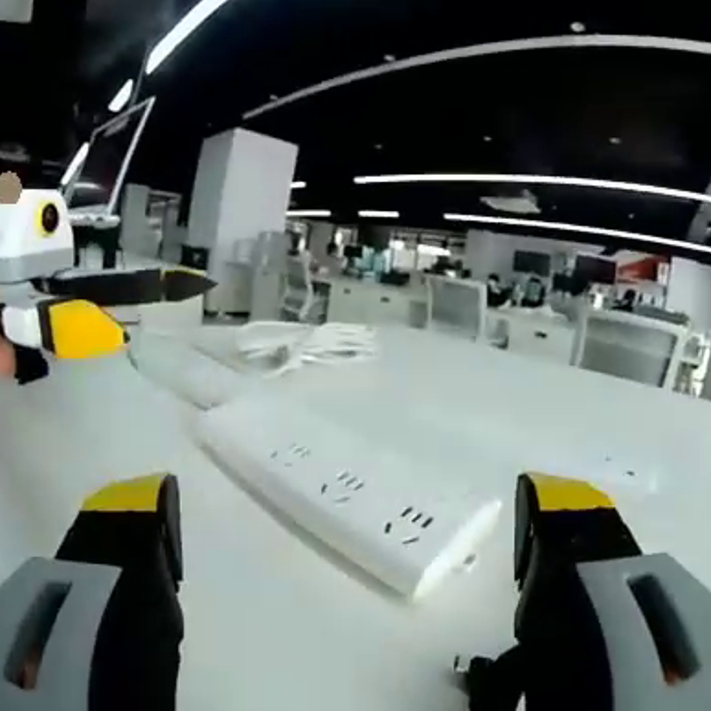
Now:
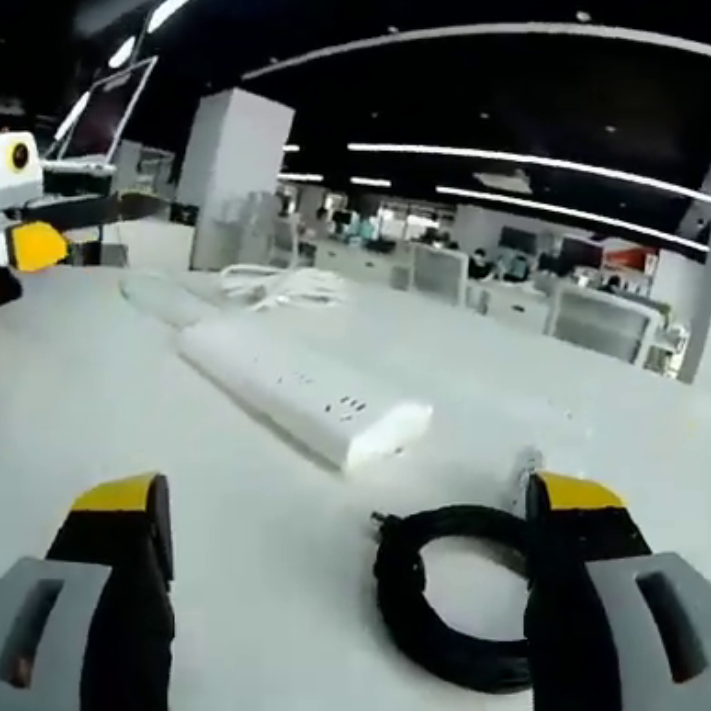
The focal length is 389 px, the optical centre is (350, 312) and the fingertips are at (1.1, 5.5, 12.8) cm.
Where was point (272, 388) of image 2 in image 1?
[319, 501]
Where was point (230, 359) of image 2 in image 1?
[265, 457]
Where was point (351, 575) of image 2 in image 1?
out of view
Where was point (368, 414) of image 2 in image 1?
[437, 532]
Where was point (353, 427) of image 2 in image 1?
[422, 551]
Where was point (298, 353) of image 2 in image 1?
[336, 439]
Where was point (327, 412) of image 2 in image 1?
[388, 533]
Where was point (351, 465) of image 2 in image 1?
[420, 595]
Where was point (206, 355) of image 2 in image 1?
[236, 450]
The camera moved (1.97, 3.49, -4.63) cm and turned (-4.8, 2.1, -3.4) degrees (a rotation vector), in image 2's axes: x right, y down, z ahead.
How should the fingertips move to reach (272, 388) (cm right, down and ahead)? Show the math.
In image 1: (319, 501)
Lens distortion: too large to triangulate
Depth ≈ 24.4 cm
Right of the camera ≈ -5.0 cm
Down from the camera ≈ 4.9 cm
Offset = (right, down, depth) - fingertips = (-5.0, 4.9, 24.4) - (1.1, 5.5, 12.8) = (-6.1, -0.6, 11.6) cm
Would the fingertips close on that exact spot? no
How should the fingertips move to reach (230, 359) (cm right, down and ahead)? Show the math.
In image 1: (265, 457)
Lens distortion: too large to triangulate
Depth ≈ 27.7 cm
Right of the camera ≈ -8.8 cm
Down from the camera ≈ 3.4 cm
Offset = (right, down, depth) - fingertips = (-8.8, 3.4, 27.7) - (1.1, 5.5, 12.8) = (-9.9, -2.1, 14.9) cm
Would the fingertips close on that exact spot? no
